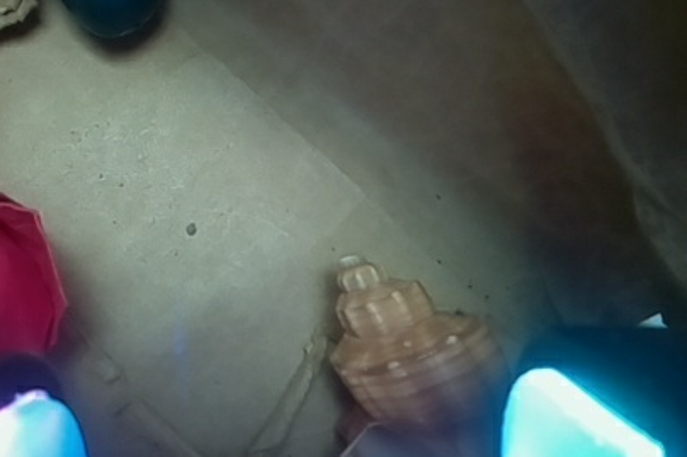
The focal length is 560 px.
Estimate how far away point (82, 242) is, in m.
0.117
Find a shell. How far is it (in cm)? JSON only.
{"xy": [410, 359], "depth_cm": 9.5}
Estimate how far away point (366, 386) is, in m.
0.098
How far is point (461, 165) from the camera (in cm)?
12.6
